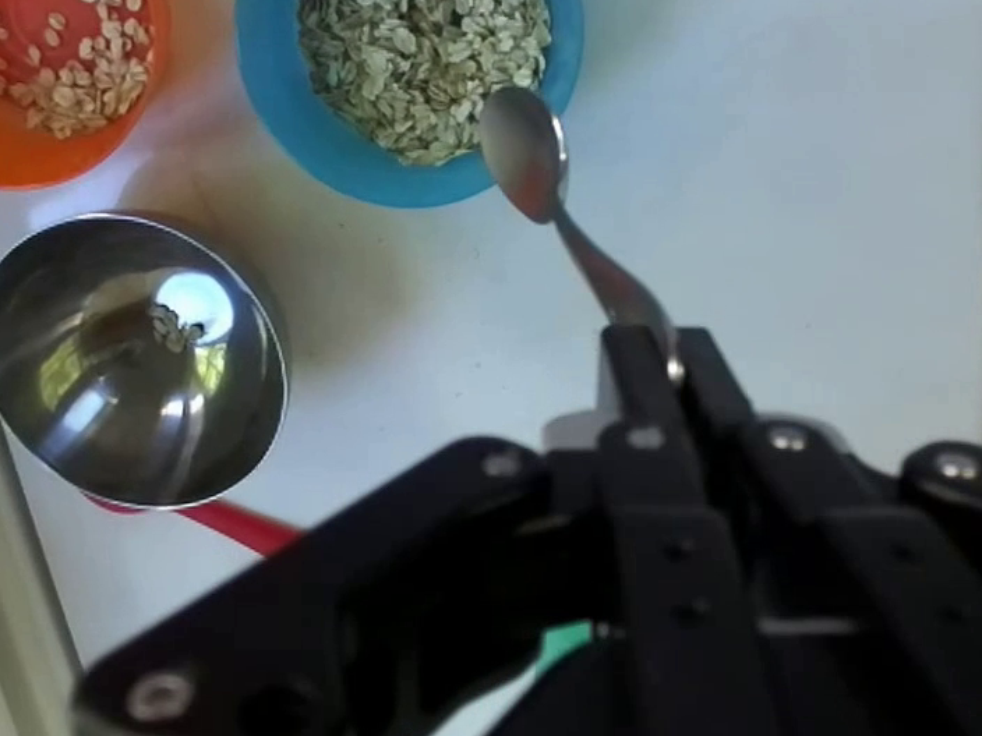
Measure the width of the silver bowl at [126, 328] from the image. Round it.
12 cm
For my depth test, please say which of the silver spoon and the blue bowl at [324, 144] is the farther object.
The blue bowl
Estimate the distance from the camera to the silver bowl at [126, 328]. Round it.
41 cm
